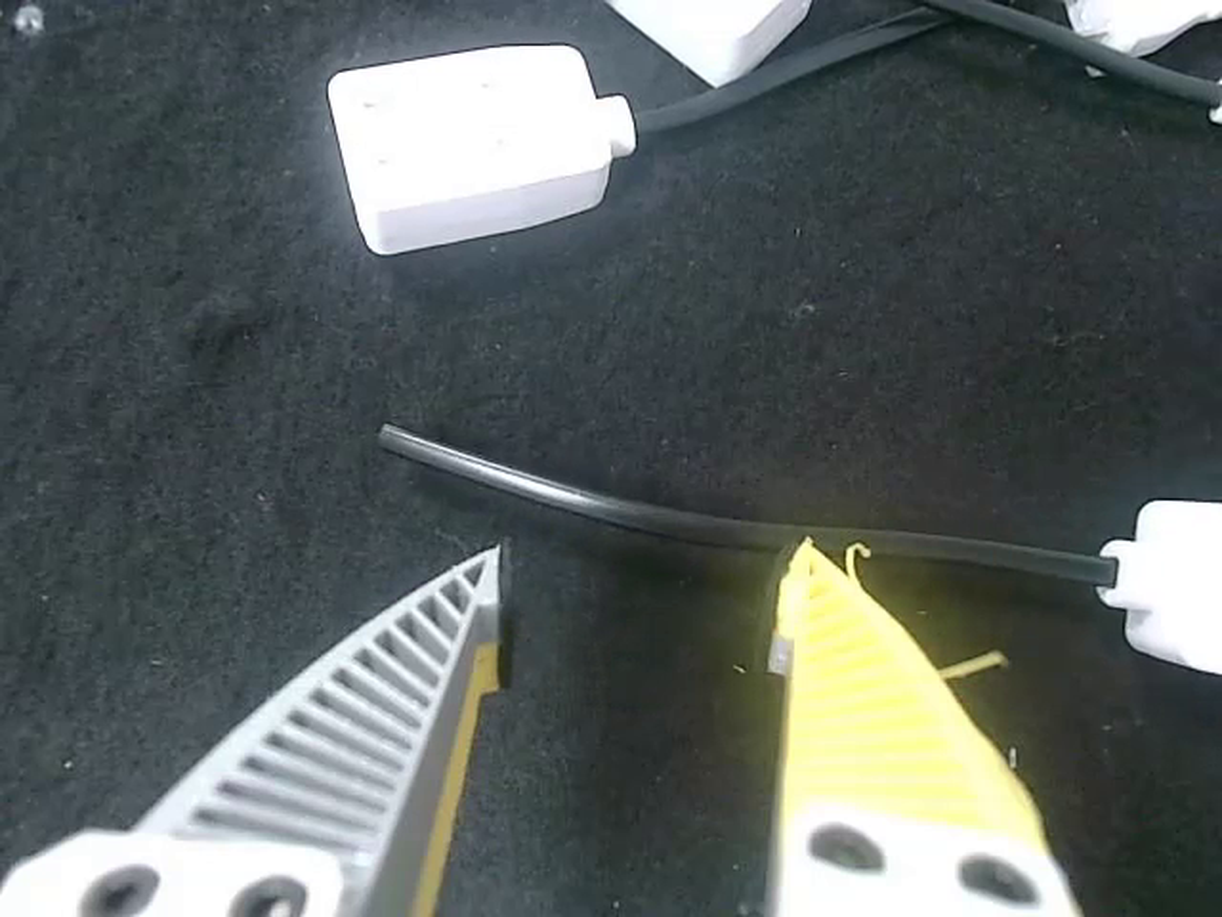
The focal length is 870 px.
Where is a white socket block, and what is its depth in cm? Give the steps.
Pixel: (489, 142)
Edge pixels: (345, 166), (630, 114)
Size in pixels = sqrt((630 - 345)^2 + (166 - 114)^2) = 290 px
Actual size ≈ 5.5 cm
Depth = focal length * actual size / size in pixels = 870 * 5.5 / 290 = 16.5 cm
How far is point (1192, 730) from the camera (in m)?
0.151
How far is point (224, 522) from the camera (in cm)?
16.2
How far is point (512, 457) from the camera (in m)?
0.164
